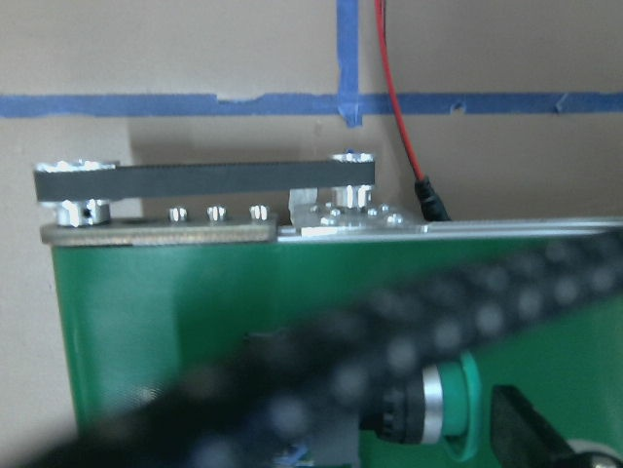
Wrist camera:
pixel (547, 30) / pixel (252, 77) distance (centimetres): 14.2
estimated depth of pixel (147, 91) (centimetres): 21.0
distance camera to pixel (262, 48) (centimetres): 20.9
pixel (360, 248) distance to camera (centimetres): 15.8
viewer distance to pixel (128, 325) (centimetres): 16.1
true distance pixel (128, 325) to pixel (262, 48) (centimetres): 13.5
